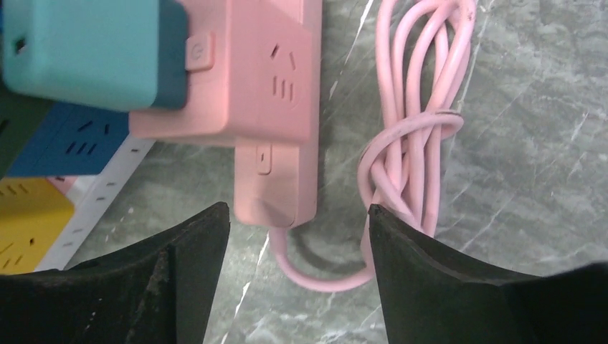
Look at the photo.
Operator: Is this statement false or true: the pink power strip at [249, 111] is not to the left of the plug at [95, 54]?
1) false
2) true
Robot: 2
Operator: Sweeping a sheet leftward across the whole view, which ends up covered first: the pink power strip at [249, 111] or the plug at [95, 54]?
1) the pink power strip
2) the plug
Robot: 1
